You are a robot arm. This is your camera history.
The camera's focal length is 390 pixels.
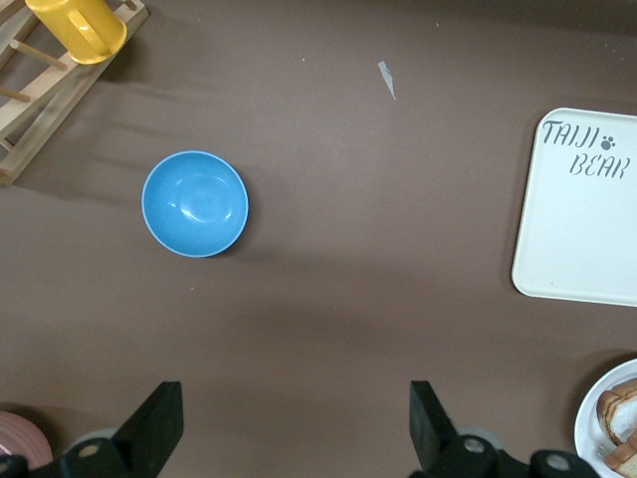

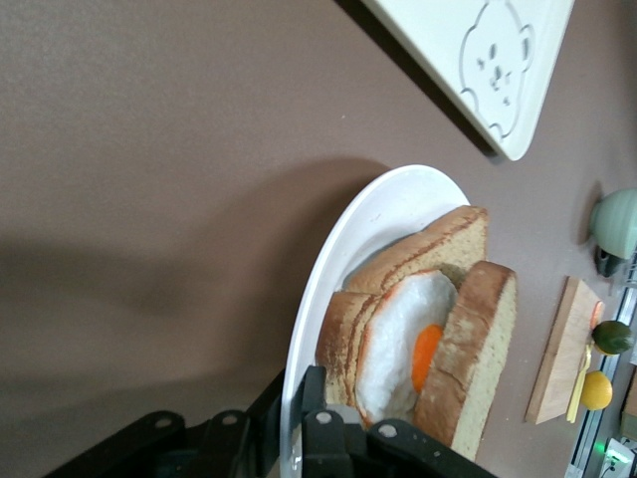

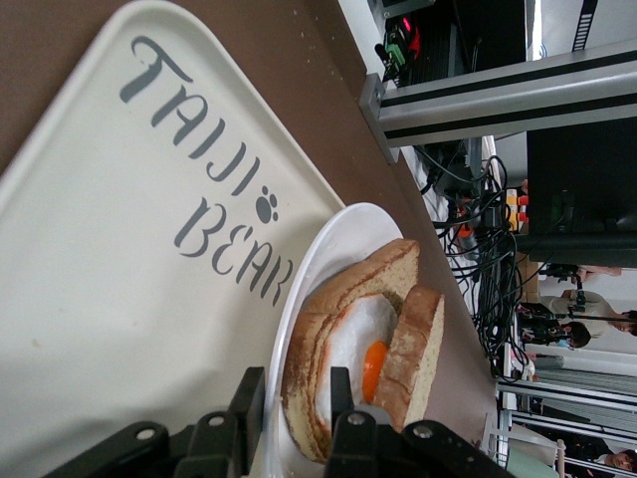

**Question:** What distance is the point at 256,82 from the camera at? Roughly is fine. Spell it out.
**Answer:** two hundred six millimetres

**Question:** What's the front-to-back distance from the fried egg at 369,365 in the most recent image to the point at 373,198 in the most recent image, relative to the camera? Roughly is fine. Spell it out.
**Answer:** one hundred twenty-eight millimetres

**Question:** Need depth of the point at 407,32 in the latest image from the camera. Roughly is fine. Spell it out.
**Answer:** four hundred ten millimetres

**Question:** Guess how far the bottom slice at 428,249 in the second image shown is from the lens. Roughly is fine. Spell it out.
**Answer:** one hundred ninety-three millimetres

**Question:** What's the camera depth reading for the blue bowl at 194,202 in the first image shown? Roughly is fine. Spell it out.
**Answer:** five hundred twenty-eight millimetres

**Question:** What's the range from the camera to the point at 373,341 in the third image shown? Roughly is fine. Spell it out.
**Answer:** two hundred twenty-nine millimetres

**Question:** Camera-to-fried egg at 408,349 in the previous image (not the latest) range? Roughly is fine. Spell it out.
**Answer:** one hundred eighty-five millimetres

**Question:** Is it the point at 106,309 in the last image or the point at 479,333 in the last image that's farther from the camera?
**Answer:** the point at 479,333 in the last image

